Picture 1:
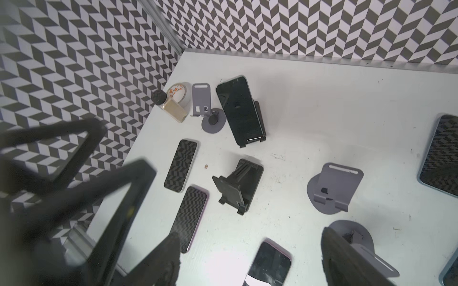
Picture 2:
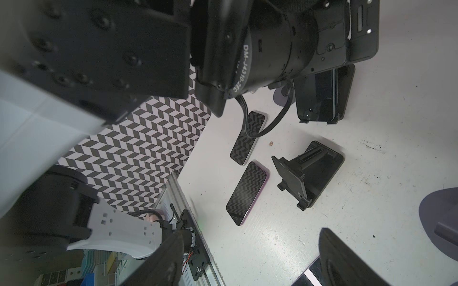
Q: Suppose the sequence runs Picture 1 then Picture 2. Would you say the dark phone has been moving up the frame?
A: no
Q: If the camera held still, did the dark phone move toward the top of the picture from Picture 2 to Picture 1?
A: yes
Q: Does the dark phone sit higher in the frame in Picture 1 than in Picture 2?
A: yes
